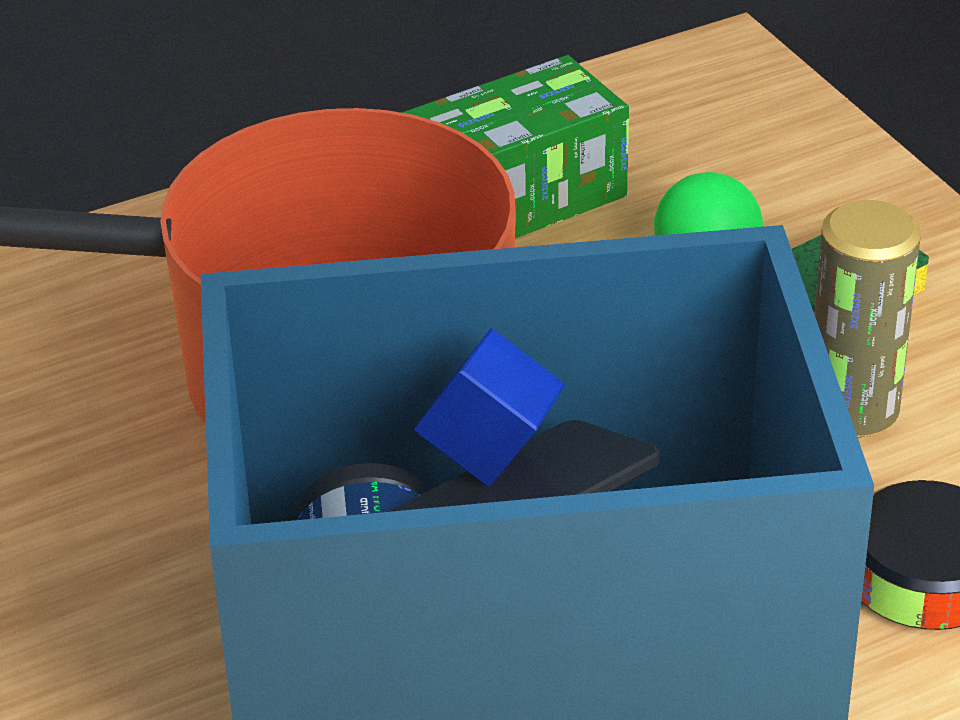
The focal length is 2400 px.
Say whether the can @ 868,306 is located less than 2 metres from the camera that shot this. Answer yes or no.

Yes.

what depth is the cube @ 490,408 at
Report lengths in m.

The camera depth at the cube @ 490,408 is 1.19 metres.

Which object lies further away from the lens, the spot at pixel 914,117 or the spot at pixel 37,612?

Measured from the camera, the farther of the spot at pixel 914,117 and the spot at pixel 37,612 is the spot at pixel 914,117.

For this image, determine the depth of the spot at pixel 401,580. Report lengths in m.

The range from the camera to the spot at pixel 401,580 is 1.09 metres.

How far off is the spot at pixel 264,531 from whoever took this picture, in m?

The camera sees the spot at pixel 264,531 at a depth of 1.07 metres.

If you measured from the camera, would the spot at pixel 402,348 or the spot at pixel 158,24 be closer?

Of the two, the spot at pixel 402,348 and the spot at pixel 158,24, the one nearest the camera is the spot at pixel 402,348.

